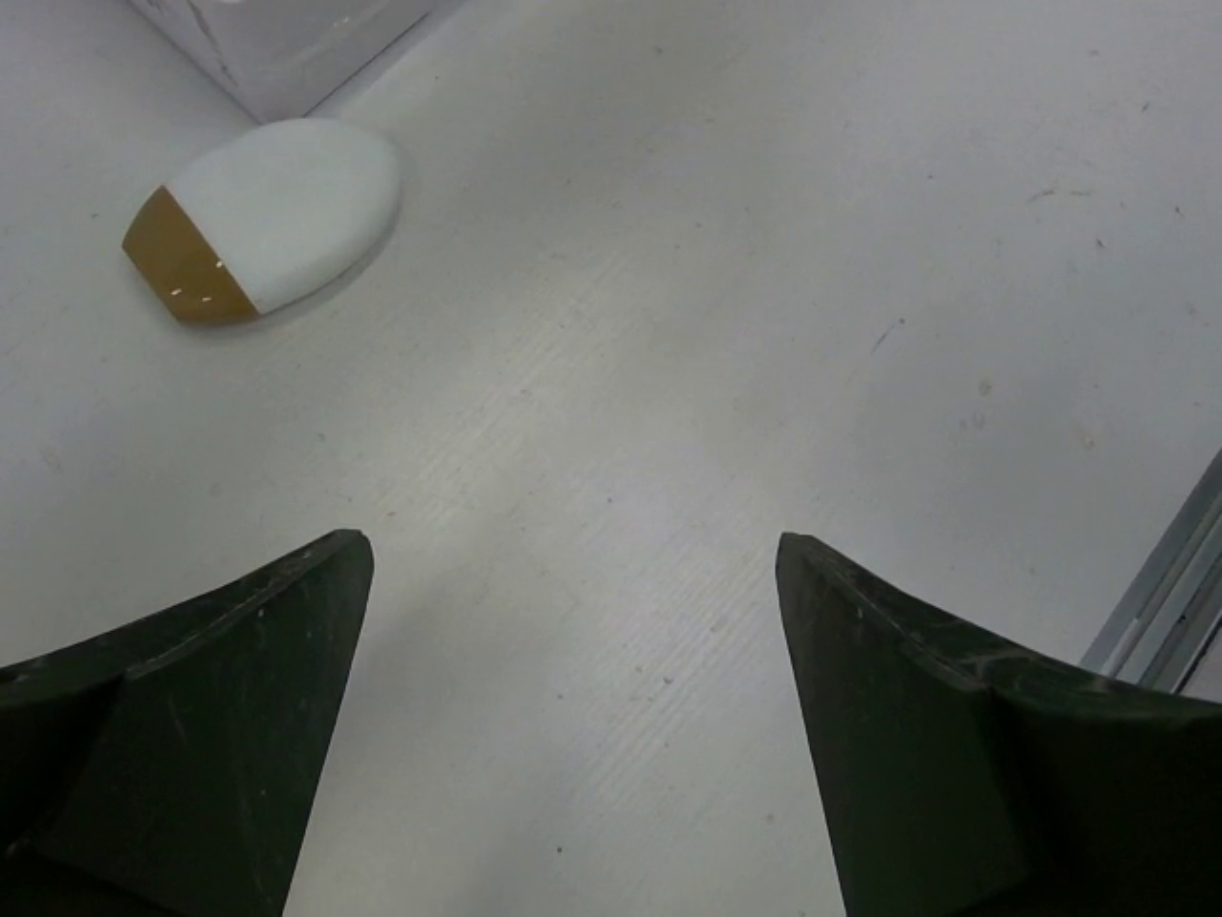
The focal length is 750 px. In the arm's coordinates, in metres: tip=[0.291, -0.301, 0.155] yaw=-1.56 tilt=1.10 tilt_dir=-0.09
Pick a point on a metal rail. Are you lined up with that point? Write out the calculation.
Metal rail: pixel (1169, 589)
Where the gripper would land if lowered vertically: (515, 583)
Gap right in the image ≈ 0.291 m
Gap up in the image ≈ 0.001 m
Image right, in the arm's axes = (cos(yaw), sin(yaw)) = (cos(-1.56), sin(-1.56)) = (0.011, -1.000)
Image up, in the arm's axes = (-sin(yaw), cos(yaw)) = (1.000, 0.011)
Move = gap right × image right + gap up × image up = 0.291 × (0.011, -1.000) + 0.001 × (1.000, 0.011) = (0.004, -0.291) m
New position = tip + move = (0.291, -0.301) + (0.004, -0.291) = (0.295, -0.592) m
Distance to move = √(0.004² + (-0.291)²) = 0.291 m
Lined up (within 0.02 m)? 0.291 ≥ 0.02, so no
